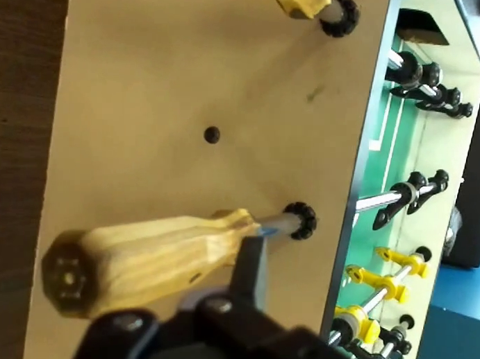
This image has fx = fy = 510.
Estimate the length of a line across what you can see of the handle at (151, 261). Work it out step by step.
True size: about 3.2 cm
Edges: (146, 221), (156, 298)
Size in pixels = sqrt((156 - 146)^2 + (298 - 221)^2) = 78 px
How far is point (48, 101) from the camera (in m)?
1.168
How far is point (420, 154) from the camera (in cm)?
106.2
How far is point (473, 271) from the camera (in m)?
2.966
